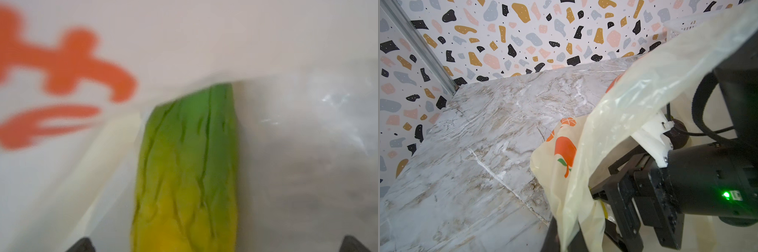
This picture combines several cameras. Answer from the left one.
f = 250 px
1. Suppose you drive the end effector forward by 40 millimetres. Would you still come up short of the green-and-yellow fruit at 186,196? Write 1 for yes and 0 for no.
0
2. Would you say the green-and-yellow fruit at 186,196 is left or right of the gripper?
Left
